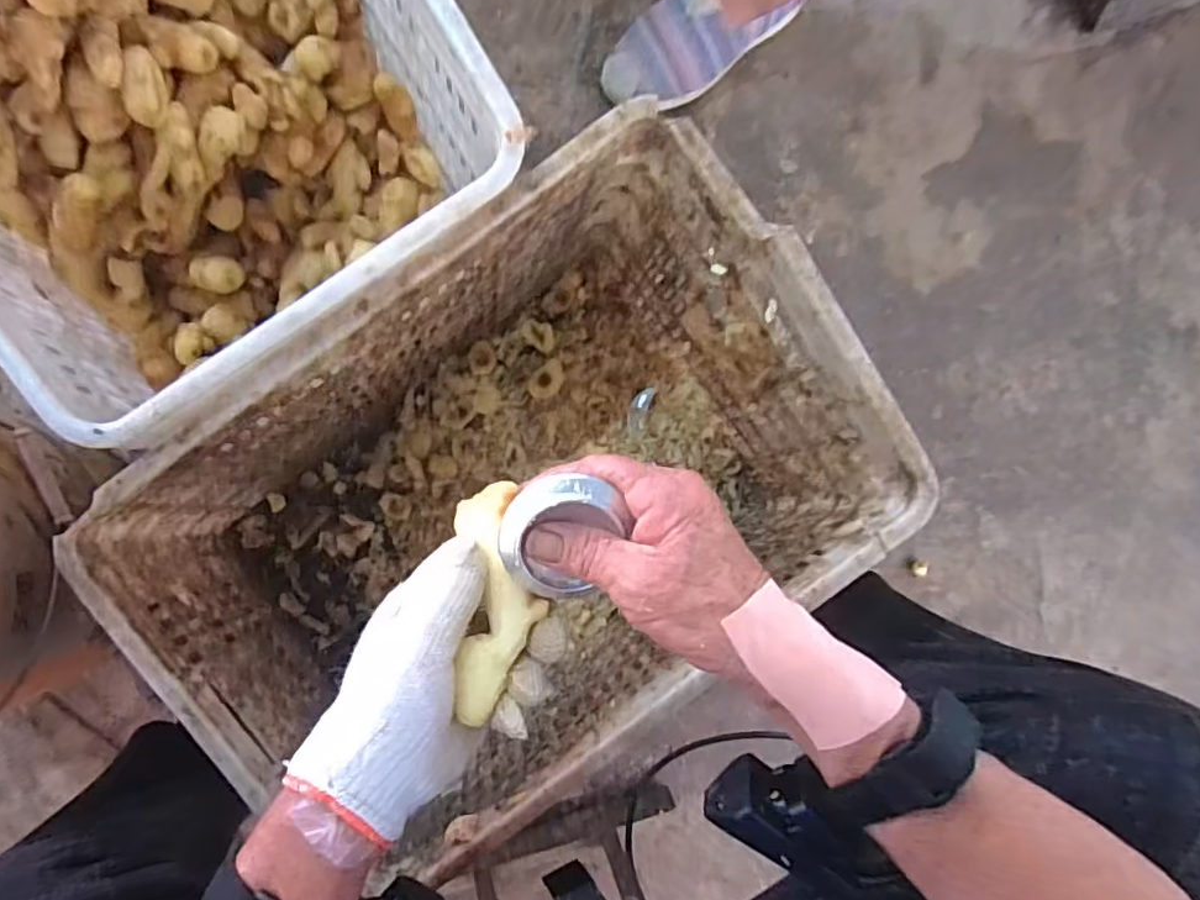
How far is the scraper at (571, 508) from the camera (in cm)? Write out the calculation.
Opposite edges: (498, 532), (630, 532)
Real size: about 6.1 cm
Size in the image = 630 - 498 = 132 px
Focal length: about 690 px
Depth = focal length * real size / size in the image = 690 * 6.1 / 132 = 31.9 cm
